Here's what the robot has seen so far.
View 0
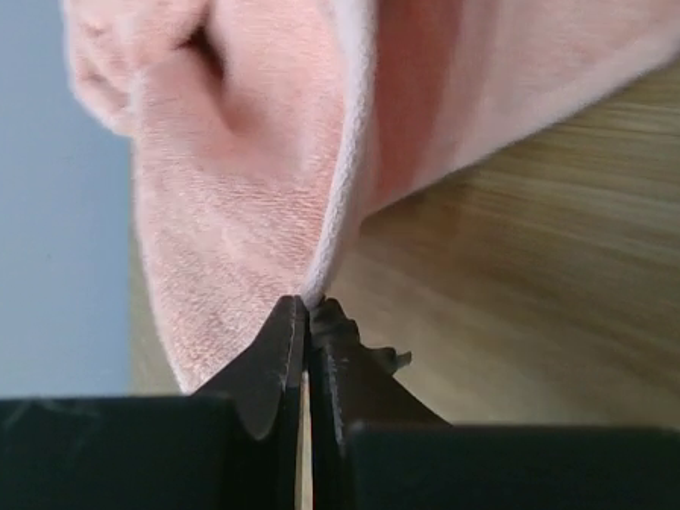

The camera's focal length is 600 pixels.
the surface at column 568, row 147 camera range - 116 mm
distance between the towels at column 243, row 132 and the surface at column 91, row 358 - 434 mm
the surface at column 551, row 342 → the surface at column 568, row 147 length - 39 mm
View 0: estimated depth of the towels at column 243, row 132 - 177 mm
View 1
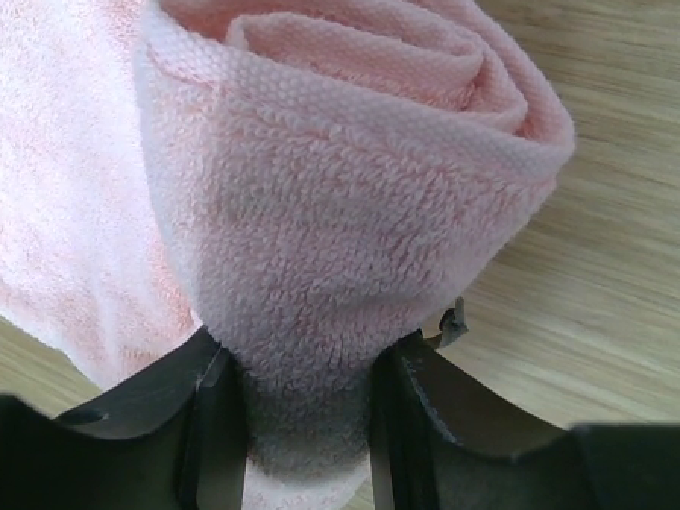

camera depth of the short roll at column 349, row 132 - 89 mm
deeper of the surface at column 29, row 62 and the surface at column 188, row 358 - the surface at column 29, row 62
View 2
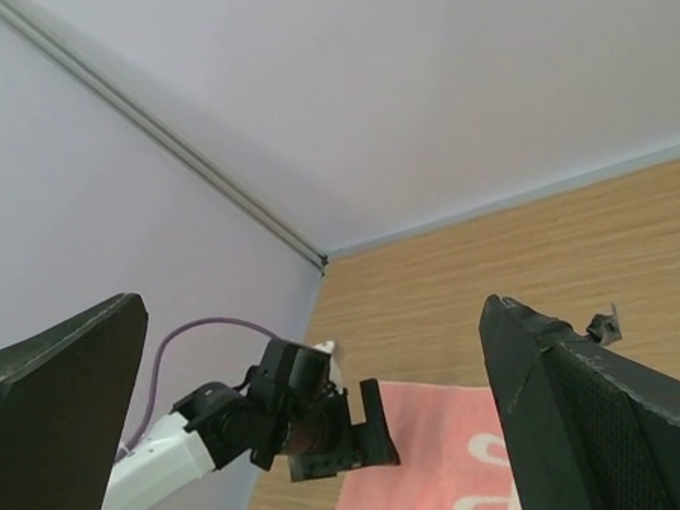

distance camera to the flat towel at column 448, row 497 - 744 mm
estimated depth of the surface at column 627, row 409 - 83 mm
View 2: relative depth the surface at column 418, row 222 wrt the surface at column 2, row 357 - 997 mm
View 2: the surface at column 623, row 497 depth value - 84 mm
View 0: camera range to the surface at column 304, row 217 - 146 mm
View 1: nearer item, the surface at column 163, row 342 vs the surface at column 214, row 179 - the surface at column 214, row 179
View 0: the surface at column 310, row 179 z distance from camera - 149 mm
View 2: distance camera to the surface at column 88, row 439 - 115 mm
